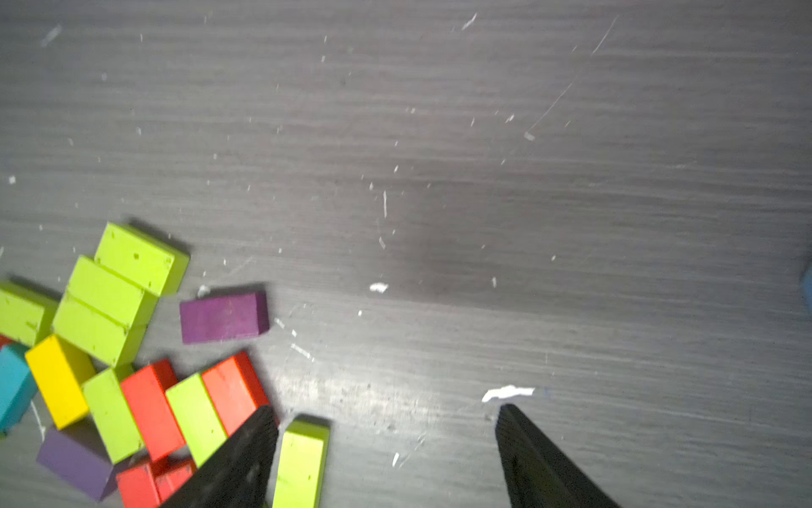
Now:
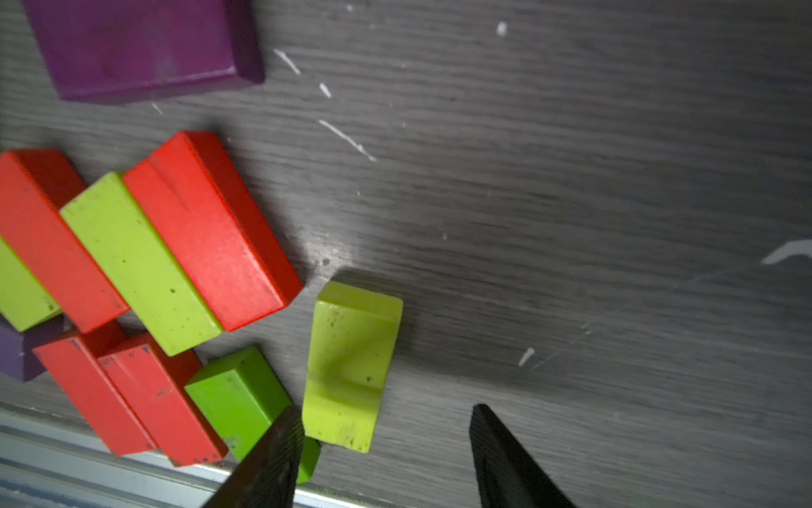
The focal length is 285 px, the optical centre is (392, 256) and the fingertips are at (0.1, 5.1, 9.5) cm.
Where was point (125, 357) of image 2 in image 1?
[173, 475]
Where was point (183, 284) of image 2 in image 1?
[218, 426]
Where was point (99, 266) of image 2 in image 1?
[176, 420]
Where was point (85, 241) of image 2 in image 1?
[173, 407]
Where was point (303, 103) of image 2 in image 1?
[284, 338]
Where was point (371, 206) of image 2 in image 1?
[313, 381]
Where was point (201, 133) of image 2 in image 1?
[239, 352]
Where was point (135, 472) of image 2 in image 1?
out of view
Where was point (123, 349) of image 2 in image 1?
[173, 471]
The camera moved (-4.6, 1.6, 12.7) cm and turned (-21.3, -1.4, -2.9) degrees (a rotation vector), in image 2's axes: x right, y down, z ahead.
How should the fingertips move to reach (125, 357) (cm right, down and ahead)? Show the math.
In image 1: (173, 475)
Lens distortion: small
Without the rotation = (173, 475) rotated by (21.3, 1.4, 2.9) degrees = (213, 329)
Shift in x = 213 - 125 = 88 px
Pixels from centre = 213 - 392 = -179 px
Depth = (focal length * move right - pixels from centre * move ahead) / shift = (285 * (-4.6) - (-179) * 12.7) / 88 = (-1311 - (-2273.3)) / 88 = 962.3 / 88 = 10.9 cm
Right of the camera ≈ -10.3 cm
Down from the camera ≈ 3.6 cm
Offset = (right, down, depth) - fingertips = (-10.3, 3.6, 10.9) - (0.1, 5.1, 9.5) = (-10.4, -1.5, 1.4) cm
Between the fingers? no
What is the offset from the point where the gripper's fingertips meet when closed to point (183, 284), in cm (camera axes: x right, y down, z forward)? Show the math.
In image 1: (218, 426)
Lens distortion: small
Without the rotation = (218, 426) rotated by (21.3, 1.4, 2.9) degrees = (243, 295)
Shift in x = 243 - 183 = 60 px
Pixels from centre = 243 - 392 = -149 px
Depth = (focal length * move right - pixels from centre * move ahead) / shift = (285 * (-4.6) - (-149) * 12.7) / 60 = (-1311 - (-1892.3)) / 60 = 581.3 / 60 = 9.7 cm
Right of the camera = (x - centre x) * depth / focal length = (183 - 392) * 9.7 / 285 = -7.1 cm
Down from the camera = (y - centre y) * depth / focal length = (284 - 256) * 9.7 / 285 = 1.0 cm
Offset = (right, down, depth) - fingertips = (-7.1, 1.0, 9.7) - (0.1, 5.1, 9.5) = (-7.2, -4.1, 0.2) cm
Between the fingers? no
